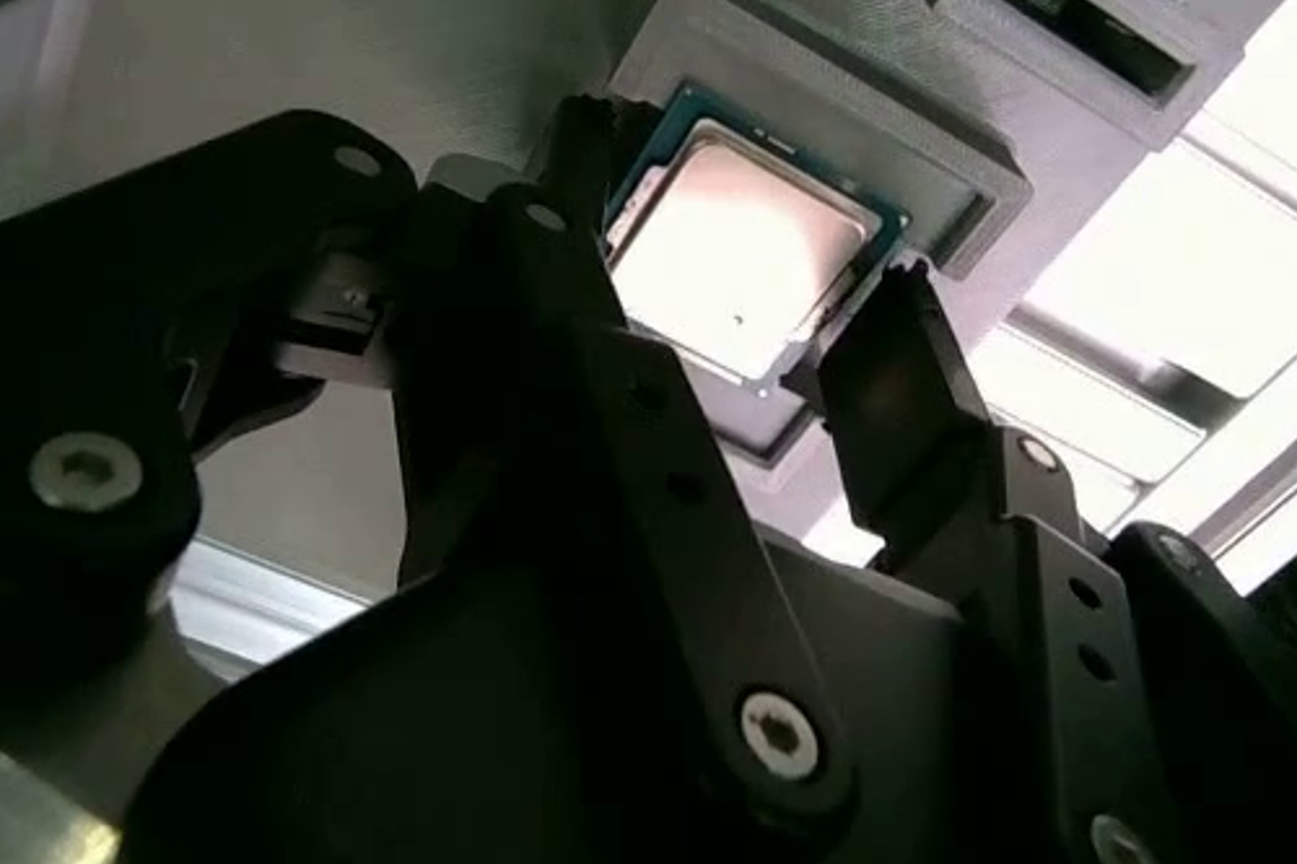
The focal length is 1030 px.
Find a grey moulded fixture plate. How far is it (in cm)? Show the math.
Position in the image: (880, 131)
Edges: (643, 24), (1010, 224)
Apparent size = √((1010 − 643)² + (224 − 24)²) = 418 px
Physical size ≈ 5.8 cm
Depth = focal length × physical size / apparent size = 1030 × 5.8 / 418 = 14.3 cm
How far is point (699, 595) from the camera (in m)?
0.069
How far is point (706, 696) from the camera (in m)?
0.062
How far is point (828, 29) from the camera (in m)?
0.141
